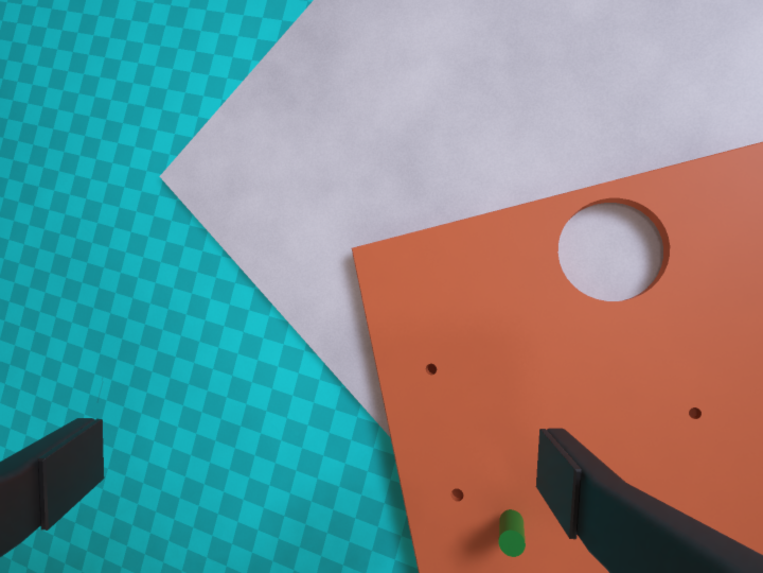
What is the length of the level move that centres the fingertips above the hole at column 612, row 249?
Around 3.8 in.
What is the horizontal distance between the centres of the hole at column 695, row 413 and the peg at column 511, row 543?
Around 3.0 in.
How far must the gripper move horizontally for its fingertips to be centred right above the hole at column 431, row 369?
Around 0.6 in.
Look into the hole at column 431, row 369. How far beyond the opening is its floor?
Around 0.2 in.
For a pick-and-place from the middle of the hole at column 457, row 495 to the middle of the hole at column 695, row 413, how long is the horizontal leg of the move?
Around 3.6 in.
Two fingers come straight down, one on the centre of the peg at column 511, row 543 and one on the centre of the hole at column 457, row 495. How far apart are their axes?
Around 0.9 in.
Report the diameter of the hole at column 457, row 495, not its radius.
Around 0.2 in.
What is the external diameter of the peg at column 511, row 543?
Around 0.3 in.
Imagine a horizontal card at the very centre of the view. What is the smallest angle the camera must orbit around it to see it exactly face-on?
Around 14°.
